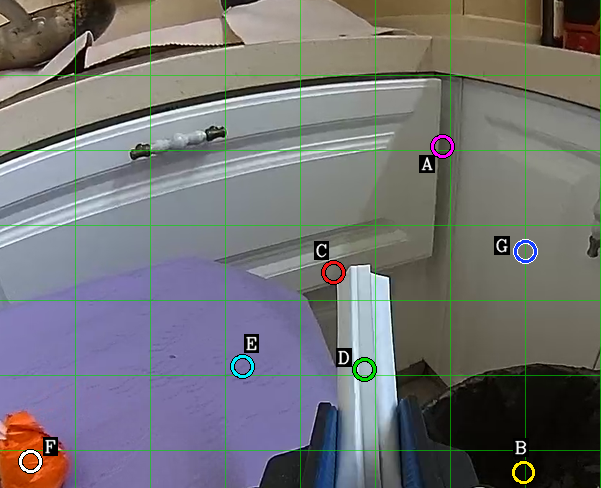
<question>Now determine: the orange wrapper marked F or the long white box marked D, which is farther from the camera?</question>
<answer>the orange wrapper</answer>
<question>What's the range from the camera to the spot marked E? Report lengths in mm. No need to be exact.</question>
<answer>252 mm</answer>
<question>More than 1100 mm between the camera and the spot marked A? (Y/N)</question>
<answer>N</answer>
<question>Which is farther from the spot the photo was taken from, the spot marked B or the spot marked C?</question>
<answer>the spot marked C</answer>
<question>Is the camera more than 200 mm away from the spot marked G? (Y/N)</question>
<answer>Y</answer>
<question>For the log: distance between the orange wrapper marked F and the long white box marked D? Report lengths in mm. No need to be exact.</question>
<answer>169 mm</answer>
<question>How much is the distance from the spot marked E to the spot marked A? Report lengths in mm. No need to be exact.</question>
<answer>566 mm</answer>
